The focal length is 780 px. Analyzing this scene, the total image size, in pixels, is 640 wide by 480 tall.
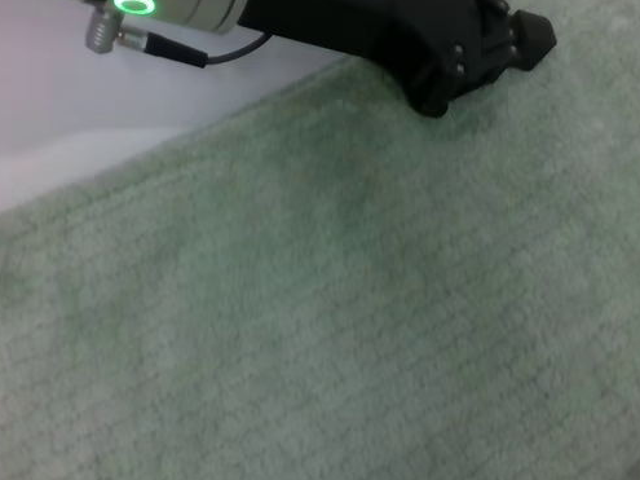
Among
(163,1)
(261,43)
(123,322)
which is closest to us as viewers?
(163,1)

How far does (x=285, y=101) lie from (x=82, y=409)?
15.0 cm

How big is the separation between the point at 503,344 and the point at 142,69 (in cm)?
19.8

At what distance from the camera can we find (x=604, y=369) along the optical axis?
0.963ft

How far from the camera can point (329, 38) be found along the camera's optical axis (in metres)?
0.30

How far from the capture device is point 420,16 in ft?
0.98

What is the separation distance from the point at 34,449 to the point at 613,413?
8.31 inches

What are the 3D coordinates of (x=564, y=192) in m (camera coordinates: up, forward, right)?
(0.020, 0.323, 0.101)

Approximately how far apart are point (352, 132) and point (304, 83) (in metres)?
0.03

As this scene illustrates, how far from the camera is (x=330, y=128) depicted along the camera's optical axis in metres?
0.34

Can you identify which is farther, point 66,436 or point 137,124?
point 137,124

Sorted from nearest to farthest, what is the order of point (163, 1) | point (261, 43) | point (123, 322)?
1. point (163, 1)
2. point (123, 322)
3. point (261, 43)

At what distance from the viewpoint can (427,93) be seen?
0.32m

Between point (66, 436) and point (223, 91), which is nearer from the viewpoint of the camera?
point (66, 436)

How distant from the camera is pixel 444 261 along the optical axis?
0.31m

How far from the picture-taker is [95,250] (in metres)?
0.31

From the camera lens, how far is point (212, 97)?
34.9cm

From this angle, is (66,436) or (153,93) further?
(153,93)

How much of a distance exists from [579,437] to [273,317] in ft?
0.40

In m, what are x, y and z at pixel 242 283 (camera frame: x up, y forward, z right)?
(-0.017, 0.311, -0.031)

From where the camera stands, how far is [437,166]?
329mm

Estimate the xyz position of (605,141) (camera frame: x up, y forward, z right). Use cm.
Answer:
(4.2, 33.2, 12.2)

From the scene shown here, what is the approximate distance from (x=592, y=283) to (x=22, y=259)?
0.738 ft
